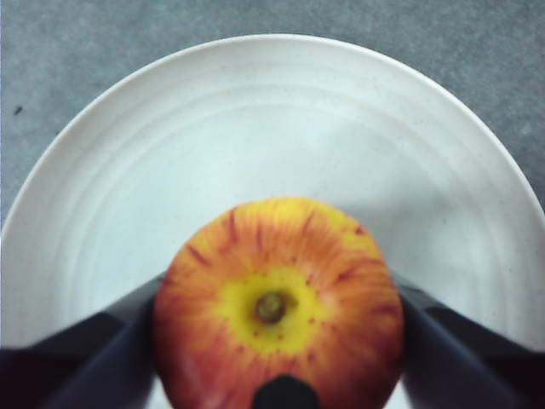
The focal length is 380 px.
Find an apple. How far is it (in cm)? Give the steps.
Position in the image: (281, 289)
Endpoints: (155, 303), (400, 303)
Apparent size = 400 - 155 = 245 px
Real size ≈ 6.3 cm
Distance from the camera = focal length · real size / apparent size = 380 · 6.3 / 245 = 9.8 cm
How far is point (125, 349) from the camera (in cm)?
9.1
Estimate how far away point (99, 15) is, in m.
0.189
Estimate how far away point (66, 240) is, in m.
0.157
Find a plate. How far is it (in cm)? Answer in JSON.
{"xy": [227, 123], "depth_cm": 16.6}
